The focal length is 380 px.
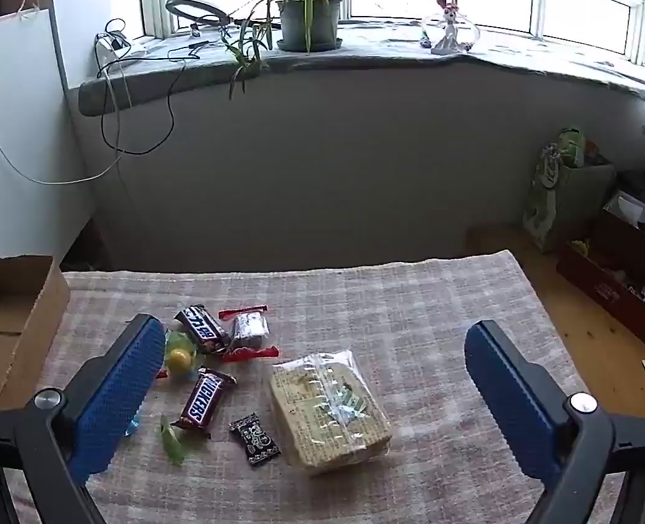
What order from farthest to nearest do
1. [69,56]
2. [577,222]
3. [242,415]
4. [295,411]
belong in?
[577,222] > [69,56] > [242,415] > [295,411]

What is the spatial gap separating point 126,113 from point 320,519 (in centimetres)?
79.5

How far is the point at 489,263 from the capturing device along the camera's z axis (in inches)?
19.25

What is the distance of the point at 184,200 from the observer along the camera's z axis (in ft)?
2.708

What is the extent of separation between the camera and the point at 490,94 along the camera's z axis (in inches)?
28.11

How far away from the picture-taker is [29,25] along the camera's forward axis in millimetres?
468

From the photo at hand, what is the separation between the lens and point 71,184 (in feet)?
2.367

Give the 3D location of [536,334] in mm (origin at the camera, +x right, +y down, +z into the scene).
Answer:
(249, 92, 391)

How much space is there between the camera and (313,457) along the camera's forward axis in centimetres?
27.6

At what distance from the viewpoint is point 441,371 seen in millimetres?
370

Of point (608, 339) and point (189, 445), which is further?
point (608, 339)

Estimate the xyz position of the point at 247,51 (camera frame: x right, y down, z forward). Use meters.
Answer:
(-0.143, -0.395, 0.631)

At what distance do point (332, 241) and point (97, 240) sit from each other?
627 millimetres

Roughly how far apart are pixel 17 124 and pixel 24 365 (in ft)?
1.582

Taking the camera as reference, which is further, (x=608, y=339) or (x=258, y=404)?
(x=608, y=339)

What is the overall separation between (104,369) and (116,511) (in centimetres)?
28.2

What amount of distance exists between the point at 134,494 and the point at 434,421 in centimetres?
28.0

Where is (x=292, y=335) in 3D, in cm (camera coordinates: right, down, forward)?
(-3.3, 8.1, 41.2)

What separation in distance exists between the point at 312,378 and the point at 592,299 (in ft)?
2.500

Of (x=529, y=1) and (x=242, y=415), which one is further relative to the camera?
(x=529, y=1)

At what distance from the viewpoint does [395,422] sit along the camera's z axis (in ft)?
1.083

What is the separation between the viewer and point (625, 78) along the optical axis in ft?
2.526

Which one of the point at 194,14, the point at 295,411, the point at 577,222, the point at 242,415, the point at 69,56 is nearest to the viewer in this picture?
the point at 295,411
